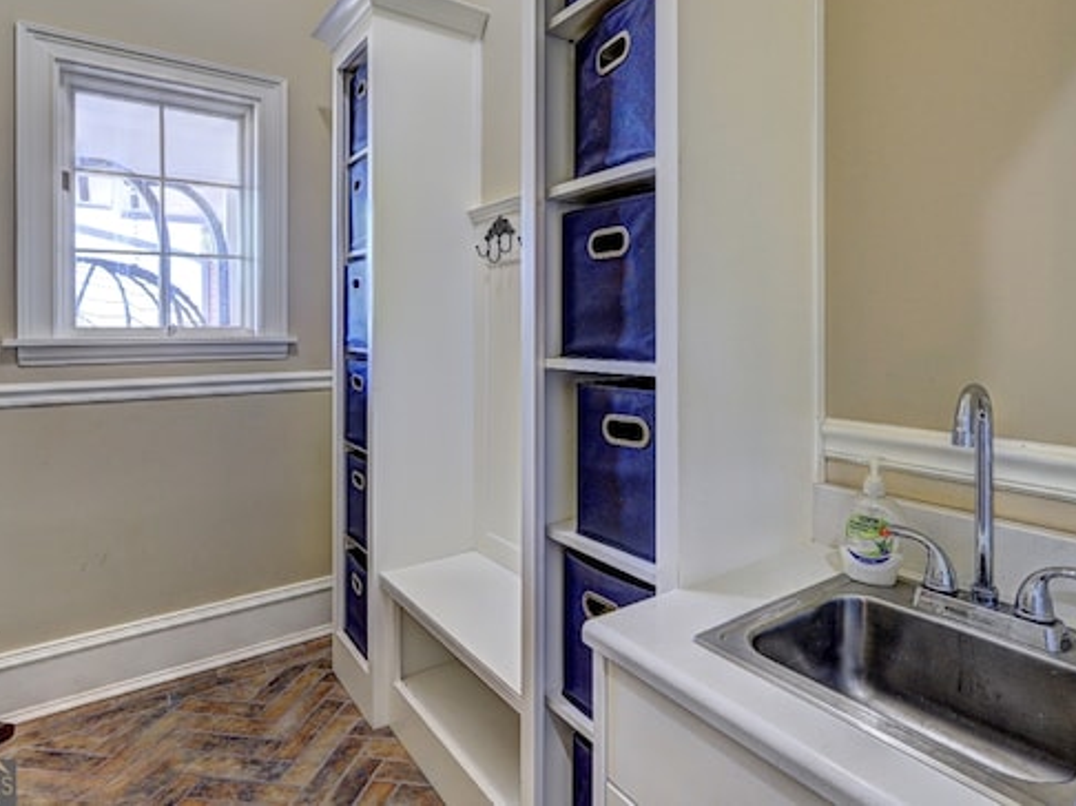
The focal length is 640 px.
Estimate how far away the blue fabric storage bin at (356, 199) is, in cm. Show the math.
Opposite edges: (359, 159), (357, 250)
Real span ~ 32.4 cm
Span in the image = sqrt((359 - 357)**2 + (250 - 159)**2) = 91 px
Depth = focal length * real span / span in the image = 640 * 32.4 / 91 = 227.9 cm
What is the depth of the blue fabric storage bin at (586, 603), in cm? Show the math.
Opposite edges: (587, 556), (587, 717)
Real span ~ 32.9 cm
Span in the image = 717 - 556 = 161 px
Depth = focal length * real span / span in the image = 640 * 32.9 / 161 = 130.8 cm
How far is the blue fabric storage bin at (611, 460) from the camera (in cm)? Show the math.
Opposite edges: (616, 381), (616, 548)
Real span ~ 31.9 cm
Span in the image = 548 - 381 = 167 px
Depth = focal length * real span / span in the image = 640 * 31.9 / 167 = 122.3 cm
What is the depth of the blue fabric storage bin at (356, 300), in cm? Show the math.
Opposite edges: (356, 258), (356, 352)
Real span ~ 33.0 cm
Span in the image = 352 - 258 = 94 px
Depth = focal length * real span / span in the image = 640 * 33.0 / 94 = 224.7 cm
